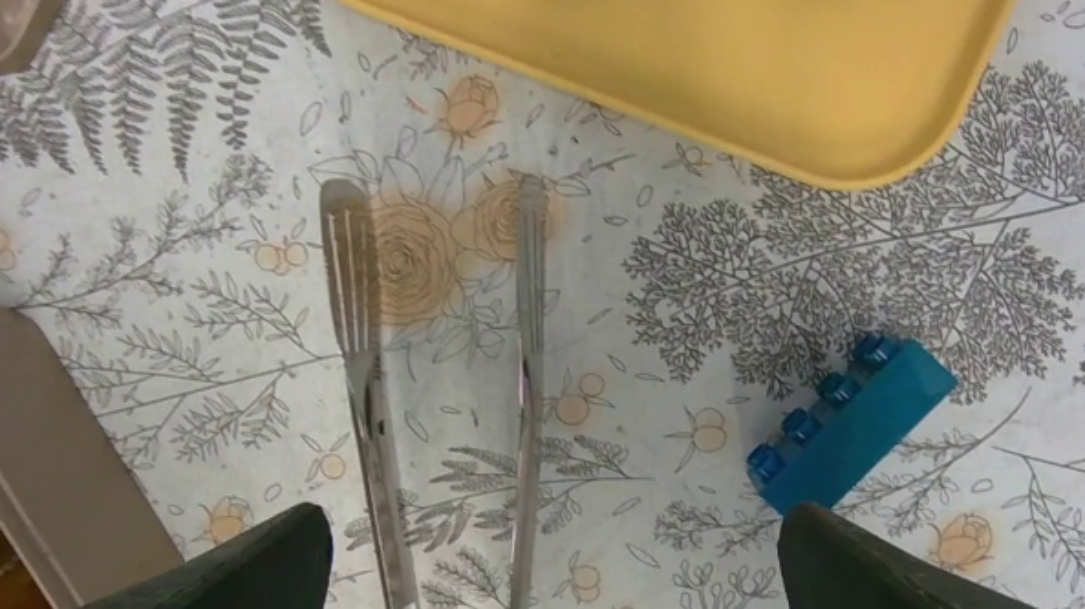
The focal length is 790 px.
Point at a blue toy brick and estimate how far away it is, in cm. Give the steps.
Position in the image: (805, 469)
Endpoints: (768, 502), (923, 347)
Apparent span = √((923 - 768)² + (502 - 347)²) = 219 px
True span ≈ 6.4 cm
Depth = focal length × true span / apparent span = 790 × 6.4 / 219 = 23.1 cm
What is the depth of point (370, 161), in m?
0.27
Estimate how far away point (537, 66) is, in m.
0.26
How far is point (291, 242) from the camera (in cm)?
27.6
